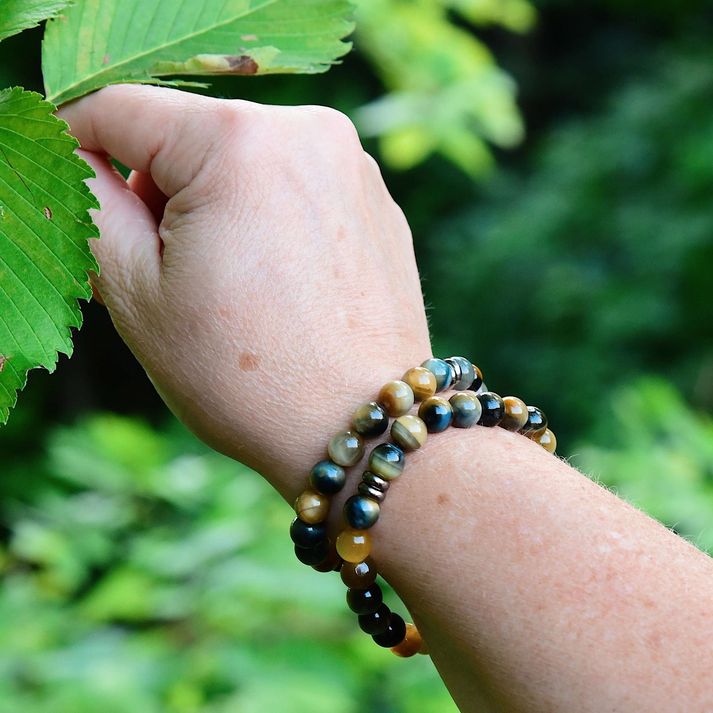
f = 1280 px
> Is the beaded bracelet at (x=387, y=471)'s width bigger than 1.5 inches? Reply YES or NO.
YES
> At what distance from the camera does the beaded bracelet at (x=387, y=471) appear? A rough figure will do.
12 inches
